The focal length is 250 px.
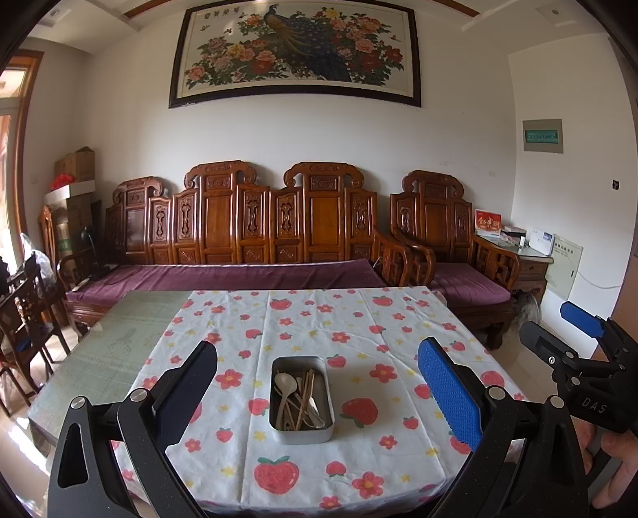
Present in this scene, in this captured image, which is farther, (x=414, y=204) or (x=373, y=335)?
(x=414, y=204)

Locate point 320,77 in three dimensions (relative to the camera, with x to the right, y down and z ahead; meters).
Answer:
(0.010, -1.231, 1.374)

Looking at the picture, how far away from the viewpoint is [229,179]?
152.9cm

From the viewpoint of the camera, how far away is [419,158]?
1.61 metres

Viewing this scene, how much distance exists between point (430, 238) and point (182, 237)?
1750 mm

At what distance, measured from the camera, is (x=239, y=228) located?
5.173 ft

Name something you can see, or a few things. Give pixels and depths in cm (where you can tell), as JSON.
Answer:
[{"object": "glass-topped table", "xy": [115, 344]}, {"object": "grey metal tin", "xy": [301, 401], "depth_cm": 46.2}, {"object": "strawberry-print tablecloth", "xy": [359, 320], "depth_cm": 80.5}, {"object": "armchair", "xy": [449, 247], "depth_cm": 168.0}, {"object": "pale spoon", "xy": [287, 385], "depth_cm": 48.7}, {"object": "carved wooden sofa", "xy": [253, 239], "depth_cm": 158.9}]

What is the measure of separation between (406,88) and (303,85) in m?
0.73

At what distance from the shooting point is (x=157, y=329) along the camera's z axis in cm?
68.9

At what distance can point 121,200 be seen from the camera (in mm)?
1467

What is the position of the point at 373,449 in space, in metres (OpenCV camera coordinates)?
(0.106, 0.360, 0.367)

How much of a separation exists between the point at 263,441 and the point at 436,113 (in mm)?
2072

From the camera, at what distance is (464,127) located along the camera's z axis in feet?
5.02

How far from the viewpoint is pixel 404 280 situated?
3.704 ft

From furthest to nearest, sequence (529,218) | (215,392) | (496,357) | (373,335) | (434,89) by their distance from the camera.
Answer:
(529,218)
(434,89)
(496,357)
(373,335)
(215,392)

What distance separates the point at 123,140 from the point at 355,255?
2.03 meters

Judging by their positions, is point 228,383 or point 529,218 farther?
point 529,218

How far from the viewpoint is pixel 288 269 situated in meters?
1.49
